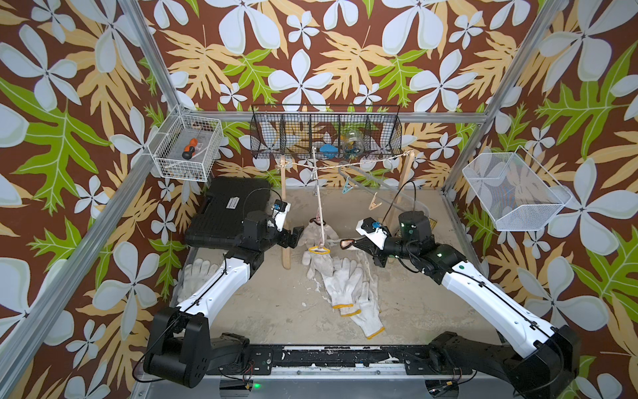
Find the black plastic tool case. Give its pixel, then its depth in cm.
(220, 217), 103.4 cm
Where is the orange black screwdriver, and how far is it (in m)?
(189, 150), 0.811 m
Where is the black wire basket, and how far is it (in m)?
(300, 131), 1.009 m
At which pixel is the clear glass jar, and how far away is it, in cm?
(354, 146), 100.2 cm
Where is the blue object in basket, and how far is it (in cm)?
(327, 150), 95.9 cm
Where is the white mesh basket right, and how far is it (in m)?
(517, 193), 0.827 m
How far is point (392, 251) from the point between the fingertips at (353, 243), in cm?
13.1
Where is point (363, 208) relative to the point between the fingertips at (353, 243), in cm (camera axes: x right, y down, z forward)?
4.6, -10.9, 8.6
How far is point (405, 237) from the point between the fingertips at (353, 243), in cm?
17.6
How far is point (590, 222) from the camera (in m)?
0.594
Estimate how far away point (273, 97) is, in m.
0.909
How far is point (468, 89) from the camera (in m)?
0.894
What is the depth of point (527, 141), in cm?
78.9
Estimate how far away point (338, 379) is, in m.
0.727
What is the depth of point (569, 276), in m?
0.644
